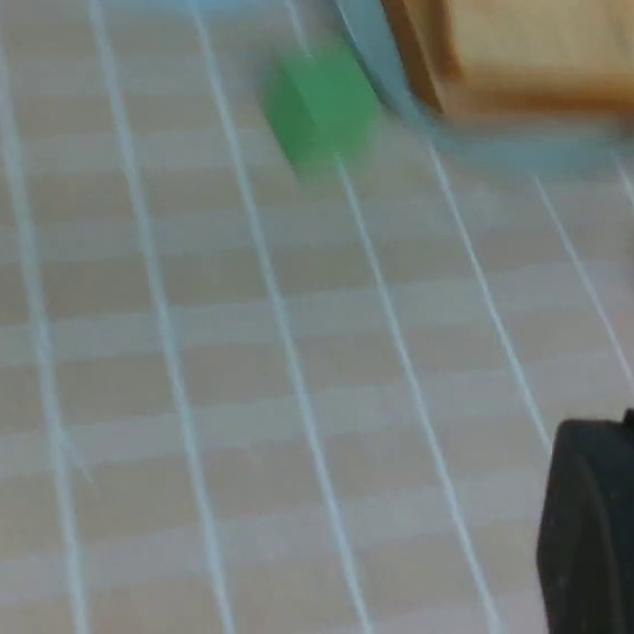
Can I get the width of the green foam cube, in mm?
Answer: about 48 mm
